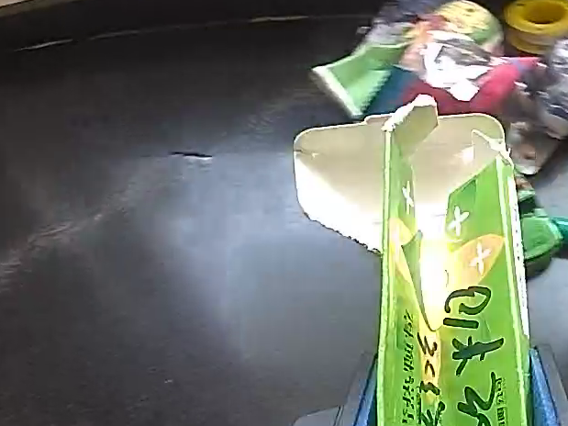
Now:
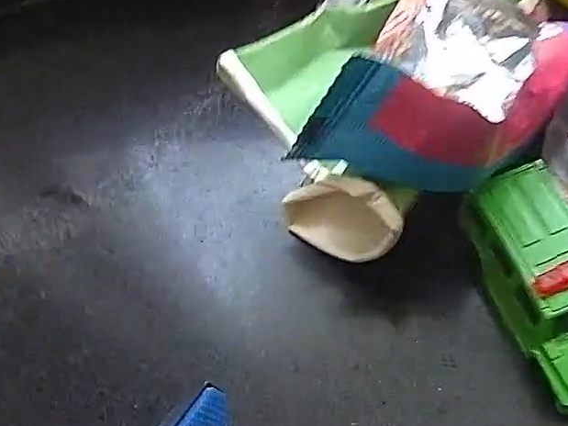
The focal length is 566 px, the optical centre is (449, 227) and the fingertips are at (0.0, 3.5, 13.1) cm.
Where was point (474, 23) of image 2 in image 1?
[455, 57]
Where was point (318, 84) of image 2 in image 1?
[370, 86]
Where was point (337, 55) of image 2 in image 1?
[377, 72]
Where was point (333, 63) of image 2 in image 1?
[377, 76]
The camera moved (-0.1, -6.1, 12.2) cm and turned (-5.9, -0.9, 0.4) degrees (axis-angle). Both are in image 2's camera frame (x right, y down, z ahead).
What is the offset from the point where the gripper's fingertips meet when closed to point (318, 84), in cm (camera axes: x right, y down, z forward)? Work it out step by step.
Match in image 1: (370, 86)
Lens distortion: small
Without the rotation = (370, 86) rotated by (5.9, 0.9, -0.4) degrees = (375, 23)
Shift in y = 23 − 84 = -61 px
Pixels from centre = 23 − 227 = -204 px
Depth = (focal length × move down − pixels from centre × move ahead) / shift = (566 × (-6.1) − (-204) × 12.2) / (-61) = (-3452.6 − (-2488.8)) / (-61) = -963.8 / (-61) = 15.8 cm
Right of the camera ≈ -3.8 cm
Down from the camera ≈ -4.1 cm
Offset = (right, down, depth) − fingertips = (-3.8, -4.1, 15.8) − (0.0, 3.5, 13.1) = (-3.8, -7.6, 2.7) cm
Is that point where the fingertips would close? no
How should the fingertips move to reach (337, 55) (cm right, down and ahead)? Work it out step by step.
Match in image 1: (377, 72)
Lens distortion: small
Without the rotation = (377, 72) rotated by (5.9, 0.9, -0.4) degrees = (382, 8)
Shift in y = 8 − 55 = -47 px
Pixels from centre = 8 − 227 = -219 px
Depth = (focal length × move down − pixels from centre × move ahead) / shift = (566 × (-6.1) − (-219) × 12.2) / (-47) = (-3452.6 − (-2671.8)) / (-47) = -780.8 / (-47) = 16.6 cm
Right of the camera ≈ -3.5 cm
Down from the camera ≈ -5.3 cm
Offset = (right, down, depth) − fingertips = (-3.5, -5.3, 16.6) − (0.0, 3.5, 13.1) = (-3.5, -8.8, 3.5) cm
Is that point where the fingertips would close? no
